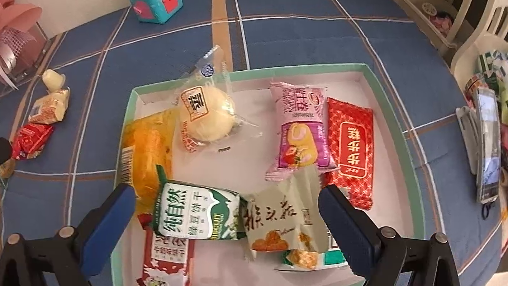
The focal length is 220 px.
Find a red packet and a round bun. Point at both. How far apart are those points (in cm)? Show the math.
Red packet: at (351, 138), depth: about 20.1 cm
Round bun: at (208, 128), depth: about 20.0 cm
Difference across the image: about 14.6 cm
Depth difference = 20.1 - 20.0 = 0.1 cm
Straight-line distance = sqrt(difference across the image^2 + depth difference^2) = sqrt(14.6^2 + 0.1^2) = 14.6 cm
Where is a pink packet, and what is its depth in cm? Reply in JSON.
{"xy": [303, 146], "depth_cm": 17.9}
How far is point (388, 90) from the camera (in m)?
0.24
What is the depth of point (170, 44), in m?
0.32
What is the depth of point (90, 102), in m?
0.29
